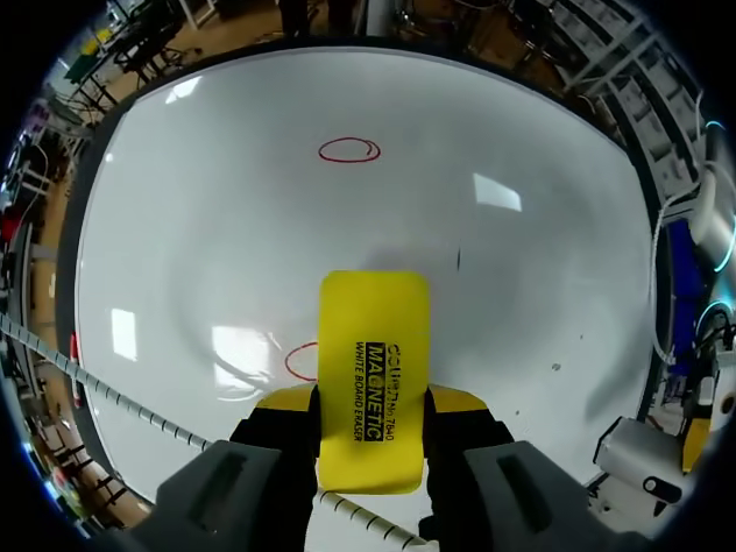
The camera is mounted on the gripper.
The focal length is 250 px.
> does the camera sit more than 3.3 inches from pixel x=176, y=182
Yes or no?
yes
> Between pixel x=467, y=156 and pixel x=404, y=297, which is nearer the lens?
pixel x=404, y=297
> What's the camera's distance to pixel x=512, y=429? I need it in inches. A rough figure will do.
6
